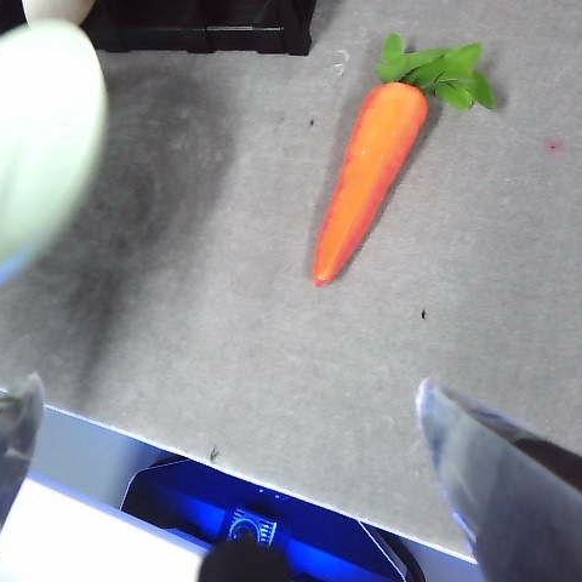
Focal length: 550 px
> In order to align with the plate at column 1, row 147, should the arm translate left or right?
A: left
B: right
A
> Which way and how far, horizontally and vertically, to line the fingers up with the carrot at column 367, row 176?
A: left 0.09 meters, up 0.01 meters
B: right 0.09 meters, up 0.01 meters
B
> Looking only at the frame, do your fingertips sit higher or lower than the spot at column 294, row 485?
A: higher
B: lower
A
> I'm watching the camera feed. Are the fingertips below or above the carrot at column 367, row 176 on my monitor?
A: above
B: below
B
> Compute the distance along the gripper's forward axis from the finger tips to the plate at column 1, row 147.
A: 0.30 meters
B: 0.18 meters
A
